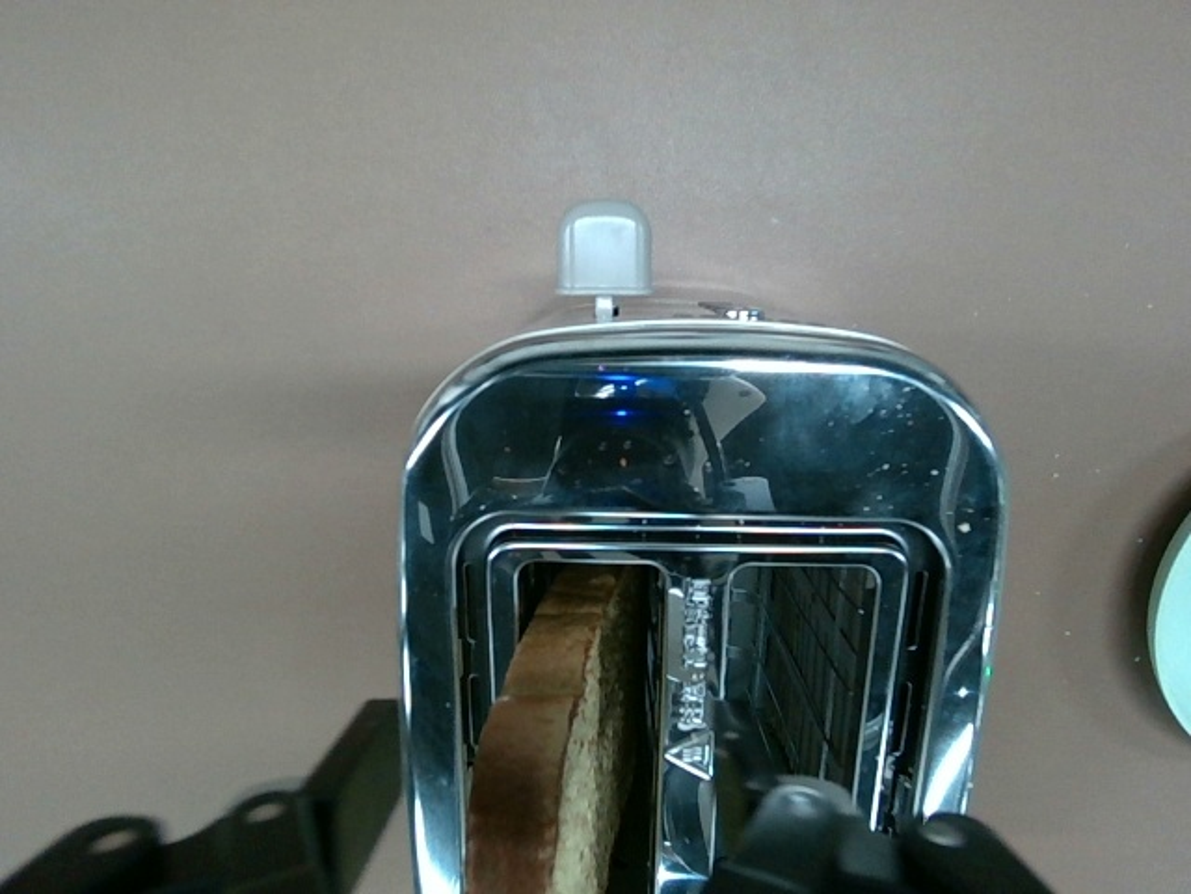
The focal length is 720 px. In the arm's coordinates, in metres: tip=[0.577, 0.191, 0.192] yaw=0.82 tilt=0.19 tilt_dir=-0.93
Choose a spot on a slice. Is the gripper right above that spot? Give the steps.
Slice: pixel (551, 773)
Where the gripper would land: (556, 728)
Gap right in the picture: about 0.001 m
Gap up in the picture: about 0.001 m
Picture right, in the arm's axes = (cos(yaw), sin(yaw)) = (cos(0.82), sin(0.82)) = (0.682, 0.731)
Picture up, in the arm's axes = (-sin(yaw), cos(yaw)) = (-0.731, 0.682)
Move = gap right * picture right + gap up * picture up = 0.001 * (0.682, 0.731) + 0.001 * (-0.731, 0.682) = (0.000, 0.001) m
New position = tip + move = (0.577, 0.191) + (0.000, 0.001) = (0.577, 0.192) m
Distance to move = sqrt(0.000^2 + 0.001^2) = 0.001 m
Lined up (within 0.02 m)? 0.001 < 0.02, so yes
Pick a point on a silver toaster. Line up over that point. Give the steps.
Silver toaster: pixel (801, 479)
Where the gripper would land: (556, 728)
Gap right in the picture: about 0.057 m
Gap up in the picture: about 0.052 m
Picture right, in the arm's axes = (cos(yaw), sin(yaw)) = (cos(0.82), sin(0.82)) = (0.682, 0.731)
Picture up, in the arm's axes = (-sin(yaw), cos(yaw)) = (-0.731, 0.682)
Move = gap right * picture right + gap up * picture up = 0.057 * (0.682, 0.731) + 0.052 * (-0.731, 0.682) = (0.001, 0.077) m
New position = tip + move = (0.577, 0.191) + (0.001, 0.077) = (0.578, 0.268) m
Distance to move = sqrt(0.001^2 + 0.077^2) = 0.077 m
Lined up to begin with (within 0.02 m)? 0.077 >= 0.02, so no
